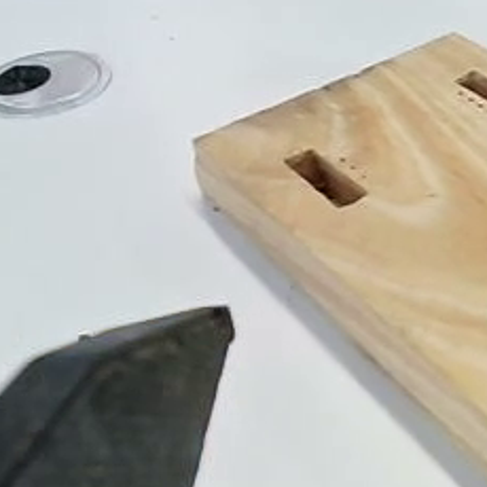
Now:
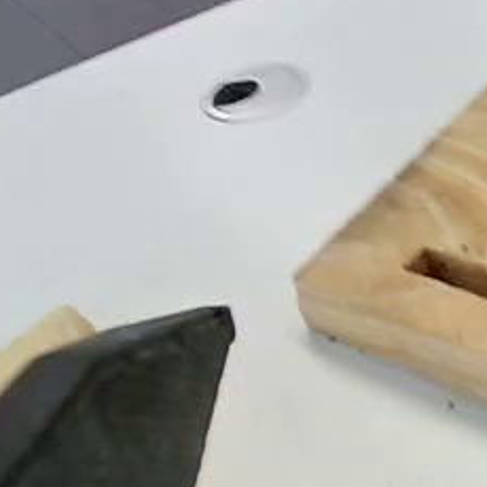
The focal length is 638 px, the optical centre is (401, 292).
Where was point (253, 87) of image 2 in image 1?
[59, 72]
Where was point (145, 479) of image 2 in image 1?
on the gripper
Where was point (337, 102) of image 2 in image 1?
[143, 108]
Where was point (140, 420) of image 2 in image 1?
on the gripper
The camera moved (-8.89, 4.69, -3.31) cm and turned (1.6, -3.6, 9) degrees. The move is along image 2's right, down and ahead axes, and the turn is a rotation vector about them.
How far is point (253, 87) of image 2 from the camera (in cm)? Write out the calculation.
Match in image 1: (59, 72)
Lens distortion: small
With the camera's turn undone = (59, 72) rotated by (-1.6, 3.6, -9) degrees = (84, 149)
Disparity in x = 84 - 253 = -169 px
Pixels from centre = 84 - 401 = -317 px
Depth = (focal length * move right - pixels from centre * move ahead) / disparity = (638 * (-8.89) - (-317) * (-3.31)) / (-169) = (-5671.82 - 1049.27) / (-169) = -6721.09 / (-169) = 39.8 cm
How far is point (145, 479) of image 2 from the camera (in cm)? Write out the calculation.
Match in image 1: it moves with the camera, so can't triangulate
Estimated depth: about 7.3 cm
